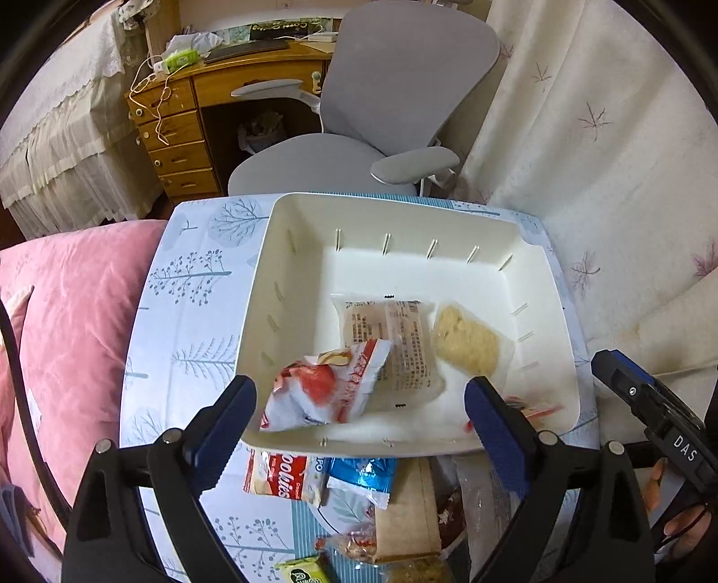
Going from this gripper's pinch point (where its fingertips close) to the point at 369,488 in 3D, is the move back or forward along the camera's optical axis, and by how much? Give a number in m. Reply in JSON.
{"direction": "forward", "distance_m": 0.059}

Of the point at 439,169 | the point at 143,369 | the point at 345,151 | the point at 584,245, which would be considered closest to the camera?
the point at 143,369

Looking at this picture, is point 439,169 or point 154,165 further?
point 154,165

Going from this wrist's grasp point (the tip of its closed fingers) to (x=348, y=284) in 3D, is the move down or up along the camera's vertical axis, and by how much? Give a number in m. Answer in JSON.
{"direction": "up", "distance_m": 0.059}

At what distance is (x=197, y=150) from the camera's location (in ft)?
2.940

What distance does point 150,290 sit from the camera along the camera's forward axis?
0.981 feet

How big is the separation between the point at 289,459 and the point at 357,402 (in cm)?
10.0

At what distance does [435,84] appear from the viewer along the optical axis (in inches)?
18.28

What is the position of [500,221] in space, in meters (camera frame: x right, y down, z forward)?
(0.171, -0.099, 0.289)

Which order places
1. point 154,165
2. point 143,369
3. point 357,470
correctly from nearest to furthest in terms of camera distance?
point 357,470, point 143,369, point 154,165

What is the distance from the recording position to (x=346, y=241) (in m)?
0.335

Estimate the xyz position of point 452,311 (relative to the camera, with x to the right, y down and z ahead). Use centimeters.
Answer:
(10.4, 0.8, 29.4)

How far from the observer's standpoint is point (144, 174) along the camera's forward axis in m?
0.928

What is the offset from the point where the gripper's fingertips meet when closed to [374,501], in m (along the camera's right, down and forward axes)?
(0.014, 0.124, 0.051)

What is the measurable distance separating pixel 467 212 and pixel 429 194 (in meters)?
0.437

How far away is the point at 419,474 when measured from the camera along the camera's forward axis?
21.6 cm

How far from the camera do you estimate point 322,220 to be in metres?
0.305

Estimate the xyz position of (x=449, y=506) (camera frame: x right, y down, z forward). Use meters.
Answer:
(0.089, 0.193, 0.202)

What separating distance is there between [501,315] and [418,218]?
0.169 meters

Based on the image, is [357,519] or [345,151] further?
[345,151]

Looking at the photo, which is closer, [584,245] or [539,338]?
[539,338]

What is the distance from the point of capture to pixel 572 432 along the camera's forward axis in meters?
0.266

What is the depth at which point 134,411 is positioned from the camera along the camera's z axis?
0.757ft

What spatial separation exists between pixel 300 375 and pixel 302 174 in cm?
63.6

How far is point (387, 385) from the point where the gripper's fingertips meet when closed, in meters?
0.122

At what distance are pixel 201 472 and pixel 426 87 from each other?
0.724m

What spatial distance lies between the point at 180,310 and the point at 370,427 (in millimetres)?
262
